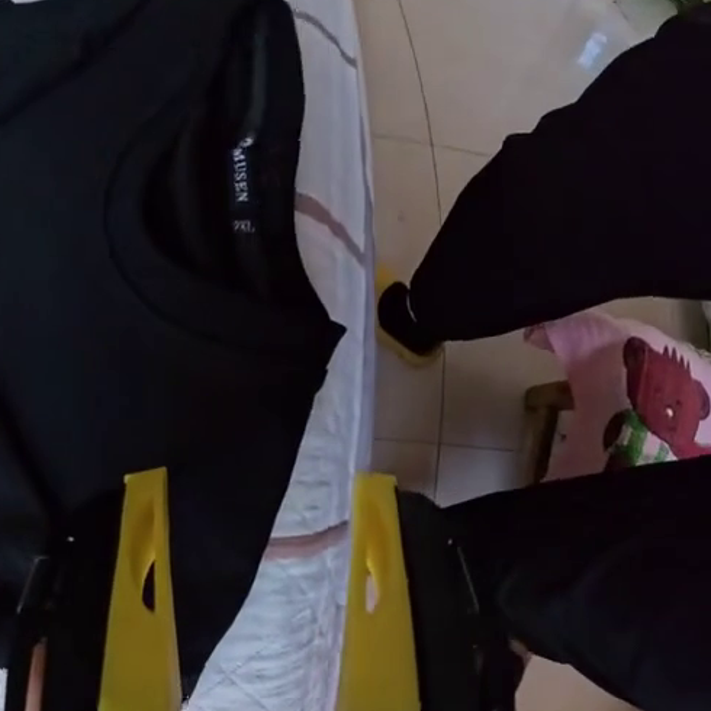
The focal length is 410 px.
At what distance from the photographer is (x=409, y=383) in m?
0.785

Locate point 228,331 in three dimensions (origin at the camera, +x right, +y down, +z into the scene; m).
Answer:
(-0.055, -0.012, 0.177)

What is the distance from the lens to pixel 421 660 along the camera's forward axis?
0.204ft

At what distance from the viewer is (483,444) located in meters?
0.788

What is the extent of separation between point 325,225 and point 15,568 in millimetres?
241

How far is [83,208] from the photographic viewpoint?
0.176 meters

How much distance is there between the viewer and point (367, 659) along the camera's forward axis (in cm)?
6.0

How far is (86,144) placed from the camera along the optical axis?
0.600 ft

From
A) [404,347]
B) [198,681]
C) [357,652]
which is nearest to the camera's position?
[357,652]

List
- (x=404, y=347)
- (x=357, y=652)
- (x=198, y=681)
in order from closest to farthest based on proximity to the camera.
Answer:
(x=357, y=652)
(x=198, y=681)
(x=404, y=347)

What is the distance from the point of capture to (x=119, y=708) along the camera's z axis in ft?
0.130

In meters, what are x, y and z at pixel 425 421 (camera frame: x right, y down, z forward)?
(0.136, 0.119, 0.777)

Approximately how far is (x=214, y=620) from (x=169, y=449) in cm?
8.6

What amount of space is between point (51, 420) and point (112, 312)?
6.0 cm

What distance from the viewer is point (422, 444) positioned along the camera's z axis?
2.523 feet

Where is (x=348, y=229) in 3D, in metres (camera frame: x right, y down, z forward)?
(-0.001, -0.068, 0.223)

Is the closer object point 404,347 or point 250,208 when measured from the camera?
point 250,208

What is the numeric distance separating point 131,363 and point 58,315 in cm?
4.8

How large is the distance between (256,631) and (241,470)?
0.270ft

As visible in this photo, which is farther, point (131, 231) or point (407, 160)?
point (407, 160)

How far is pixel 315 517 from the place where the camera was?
0.597 feet

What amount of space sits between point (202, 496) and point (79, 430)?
0.222ft

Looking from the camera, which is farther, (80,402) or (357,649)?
(80,402)
